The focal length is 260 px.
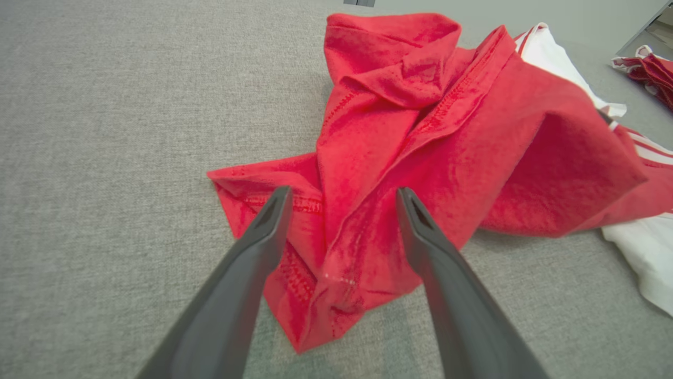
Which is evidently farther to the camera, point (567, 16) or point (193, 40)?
point (567, 16)

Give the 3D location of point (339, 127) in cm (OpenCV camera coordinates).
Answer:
(0.2, -2.7, 13.3)

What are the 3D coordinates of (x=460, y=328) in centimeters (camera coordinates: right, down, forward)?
(2.9, 3.4, 5.7)

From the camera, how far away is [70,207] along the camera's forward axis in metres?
0.111

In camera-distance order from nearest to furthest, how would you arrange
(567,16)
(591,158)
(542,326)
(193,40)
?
(591,158) < (542,326) < (193,40) < (567,16)

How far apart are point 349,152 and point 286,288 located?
0.224 feet

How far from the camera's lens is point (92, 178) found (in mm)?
120

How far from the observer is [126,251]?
0.350 feet

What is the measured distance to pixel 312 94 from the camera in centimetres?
18.1

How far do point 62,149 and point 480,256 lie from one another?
22.9cm

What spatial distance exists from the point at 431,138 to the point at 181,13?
0.241 m

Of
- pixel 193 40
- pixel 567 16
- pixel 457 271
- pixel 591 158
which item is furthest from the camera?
pixel 567 16

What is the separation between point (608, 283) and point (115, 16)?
405 mm

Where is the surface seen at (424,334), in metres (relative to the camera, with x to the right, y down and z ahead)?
(0.040, 0.070, 0.114)

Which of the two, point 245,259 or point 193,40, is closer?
point 245,259

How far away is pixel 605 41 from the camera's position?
32.21 inches

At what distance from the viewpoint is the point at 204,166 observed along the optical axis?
0.441ft

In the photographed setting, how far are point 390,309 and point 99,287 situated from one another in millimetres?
123

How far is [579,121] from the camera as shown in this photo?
0.096 metres

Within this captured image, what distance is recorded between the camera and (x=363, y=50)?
14.7 centimetres

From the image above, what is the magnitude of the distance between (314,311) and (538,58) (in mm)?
304

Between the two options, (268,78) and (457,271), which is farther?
(268,78)

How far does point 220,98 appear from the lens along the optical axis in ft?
0.536
